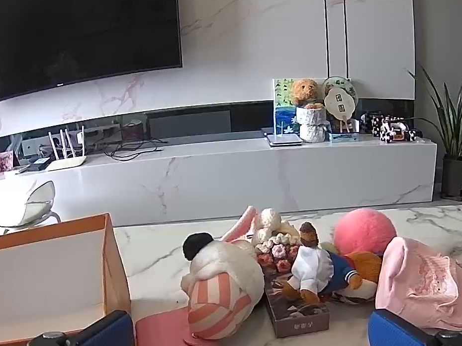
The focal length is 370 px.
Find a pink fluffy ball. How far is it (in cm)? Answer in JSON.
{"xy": [362, 231], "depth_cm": 43.2}
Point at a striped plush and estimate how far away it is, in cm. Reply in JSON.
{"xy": [221, 305], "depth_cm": 31.4}
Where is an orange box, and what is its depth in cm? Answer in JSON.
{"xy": [22, 284], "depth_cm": 37.6}
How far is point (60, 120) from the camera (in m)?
1.680
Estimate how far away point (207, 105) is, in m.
1.747
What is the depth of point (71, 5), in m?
1.352
